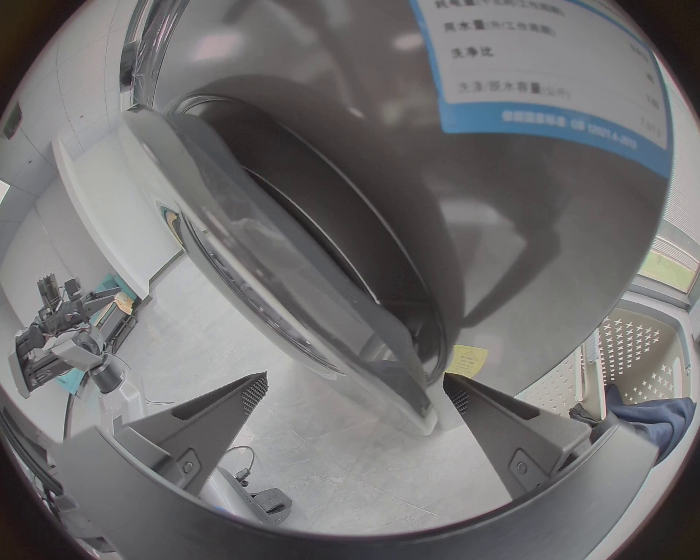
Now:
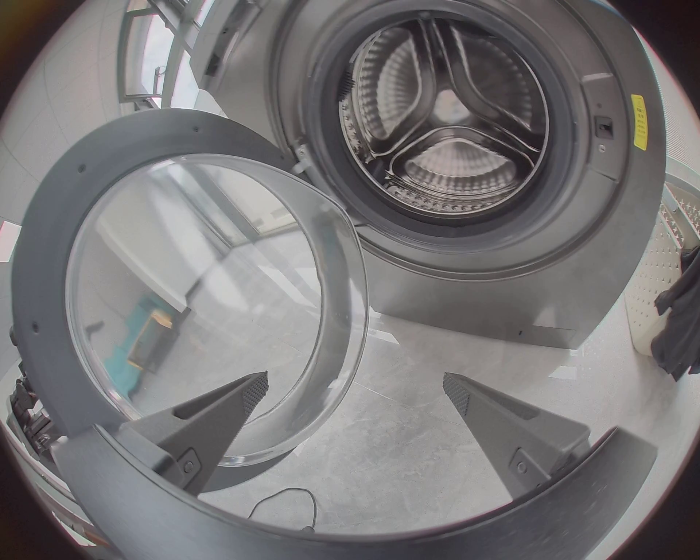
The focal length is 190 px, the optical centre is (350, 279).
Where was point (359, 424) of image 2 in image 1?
[263, 441]
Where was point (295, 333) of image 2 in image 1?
[232, 351]
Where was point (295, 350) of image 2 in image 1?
[229, 367]
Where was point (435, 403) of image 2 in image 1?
[318, 439]
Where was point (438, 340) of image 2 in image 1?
[334, 389]
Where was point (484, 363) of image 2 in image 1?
[364, 418]
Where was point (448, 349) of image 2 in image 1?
[340, 398]
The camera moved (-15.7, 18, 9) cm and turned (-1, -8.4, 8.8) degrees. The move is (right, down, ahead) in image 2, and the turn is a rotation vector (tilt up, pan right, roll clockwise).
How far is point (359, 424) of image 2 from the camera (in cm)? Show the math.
Same point in image 1: (263, 441)
Lens distortion: too large to triangulate
Depth: about 43.2 cm
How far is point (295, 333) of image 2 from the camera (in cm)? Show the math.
Same point in image 1: (232, 351)
Lens distortion: too large to triangulate
Depth: about 80.7 cm
